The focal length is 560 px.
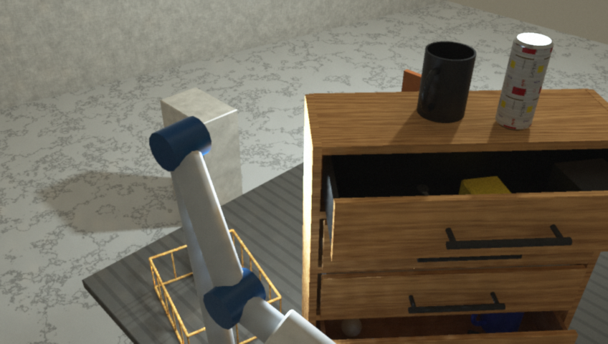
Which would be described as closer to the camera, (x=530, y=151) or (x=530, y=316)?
(x=530, y=151)

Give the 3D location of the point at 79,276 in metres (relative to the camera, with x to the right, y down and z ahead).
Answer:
(-0.998, 0.468, 2.480)

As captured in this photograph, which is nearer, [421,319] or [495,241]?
[495,241]

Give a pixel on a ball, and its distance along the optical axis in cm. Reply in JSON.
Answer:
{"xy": [351, 327], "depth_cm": 106.5}

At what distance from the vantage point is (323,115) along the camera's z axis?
33.98 inches

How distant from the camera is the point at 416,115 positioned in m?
0.867

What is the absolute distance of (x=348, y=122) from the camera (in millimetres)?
844

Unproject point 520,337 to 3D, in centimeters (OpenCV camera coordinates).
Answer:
(37.7, 29.0, 97.1)

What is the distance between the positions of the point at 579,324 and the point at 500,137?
0.717m

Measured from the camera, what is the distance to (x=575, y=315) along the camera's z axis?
1311mm

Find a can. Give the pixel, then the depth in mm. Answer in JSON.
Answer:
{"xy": [523, 80], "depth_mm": 782}

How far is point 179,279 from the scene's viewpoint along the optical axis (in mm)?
1388

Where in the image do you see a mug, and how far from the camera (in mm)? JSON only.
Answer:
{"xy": [445, 81], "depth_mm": 808}

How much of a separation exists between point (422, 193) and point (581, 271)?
318 mm

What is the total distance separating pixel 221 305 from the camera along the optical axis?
0.725m

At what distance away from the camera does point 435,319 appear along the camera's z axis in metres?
1.125

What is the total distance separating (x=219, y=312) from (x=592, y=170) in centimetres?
57.1

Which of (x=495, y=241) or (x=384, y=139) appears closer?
(x=495, y=241)

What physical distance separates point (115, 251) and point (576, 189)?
2261mm

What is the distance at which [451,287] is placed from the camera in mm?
948
